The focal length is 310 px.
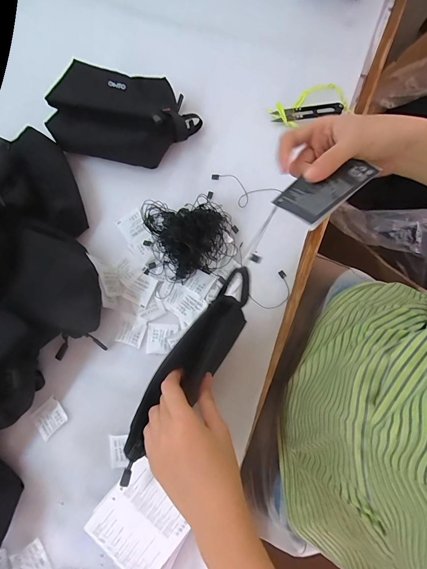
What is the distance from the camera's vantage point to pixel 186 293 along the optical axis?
16.50 inches

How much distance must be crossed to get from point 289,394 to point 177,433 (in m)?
0.212

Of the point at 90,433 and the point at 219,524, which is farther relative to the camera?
the point at 90,433

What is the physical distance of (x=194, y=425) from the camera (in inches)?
10.92

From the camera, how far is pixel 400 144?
11.30 inches

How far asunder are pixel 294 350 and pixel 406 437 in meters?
0.239

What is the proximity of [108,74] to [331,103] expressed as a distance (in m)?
0.330

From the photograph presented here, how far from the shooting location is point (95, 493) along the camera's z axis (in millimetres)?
387

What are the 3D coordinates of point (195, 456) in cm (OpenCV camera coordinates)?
(-1.5, 14.7, 26.8)

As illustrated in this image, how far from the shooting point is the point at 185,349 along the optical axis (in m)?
0.335

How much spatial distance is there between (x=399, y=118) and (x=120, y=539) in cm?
51.2

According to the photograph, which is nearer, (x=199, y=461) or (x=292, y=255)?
(x=199, y=461)

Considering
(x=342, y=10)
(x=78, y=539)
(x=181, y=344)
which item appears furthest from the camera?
(x=342, y=10)

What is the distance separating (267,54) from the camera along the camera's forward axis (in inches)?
20.77

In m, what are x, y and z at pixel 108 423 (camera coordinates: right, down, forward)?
(-0.133, 0.175, 0.396)

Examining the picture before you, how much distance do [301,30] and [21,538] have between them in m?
0.819

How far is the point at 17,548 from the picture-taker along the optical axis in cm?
37.9

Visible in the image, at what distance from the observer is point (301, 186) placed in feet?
0.931

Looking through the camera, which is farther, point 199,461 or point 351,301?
point 351,301

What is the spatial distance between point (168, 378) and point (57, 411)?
200 mm

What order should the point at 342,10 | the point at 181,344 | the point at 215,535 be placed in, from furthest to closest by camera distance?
the point at 342,10, the point at 181,344, the point at 215,535

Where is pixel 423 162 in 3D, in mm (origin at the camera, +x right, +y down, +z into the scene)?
(202, -118, 300)

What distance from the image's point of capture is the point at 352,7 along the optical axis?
1.634ft
